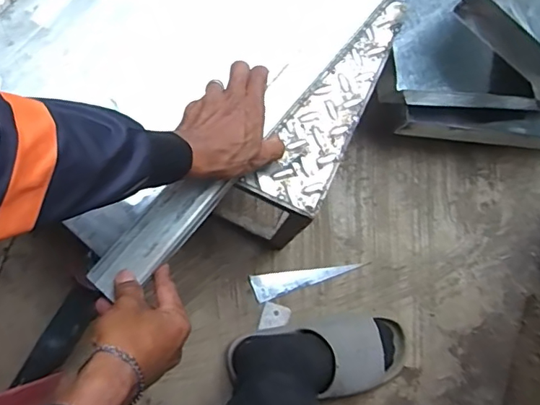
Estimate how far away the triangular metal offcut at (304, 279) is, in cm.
81.2
